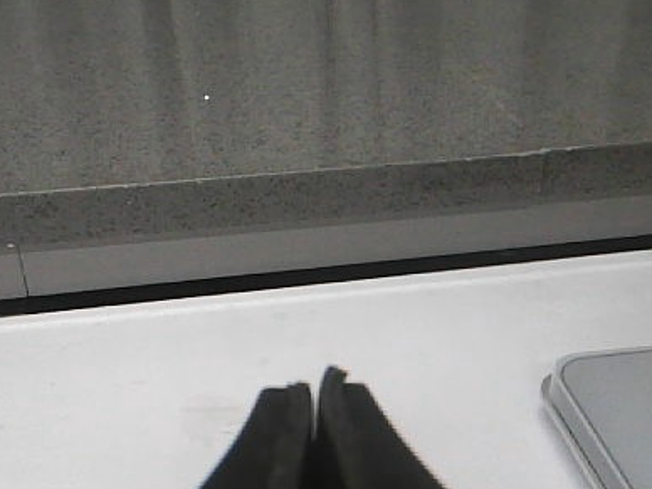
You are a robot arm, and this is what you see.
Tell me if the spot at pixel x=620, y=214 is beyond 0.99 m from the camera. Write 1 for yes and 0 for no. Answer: 0
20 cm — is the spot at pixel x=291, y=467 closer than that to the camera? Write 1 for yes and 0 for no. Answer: 1
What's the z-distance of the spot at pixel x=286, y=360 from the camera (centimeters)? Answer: 54.3
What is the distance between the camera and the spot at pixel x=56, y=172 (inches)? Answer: 22.4
